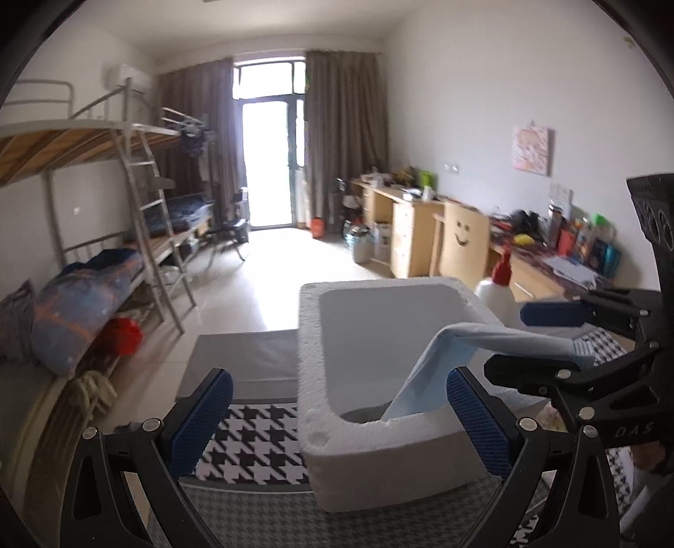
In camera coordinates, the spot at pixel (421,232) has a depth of 1.74 metres.
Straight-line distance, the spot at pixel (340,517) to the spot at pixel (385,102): 4.01 metres.
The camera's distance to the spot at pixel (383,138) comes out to 3.13 metres.
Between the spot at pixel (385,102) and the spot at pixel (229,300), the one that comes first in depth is the spot at pixel (229,300).
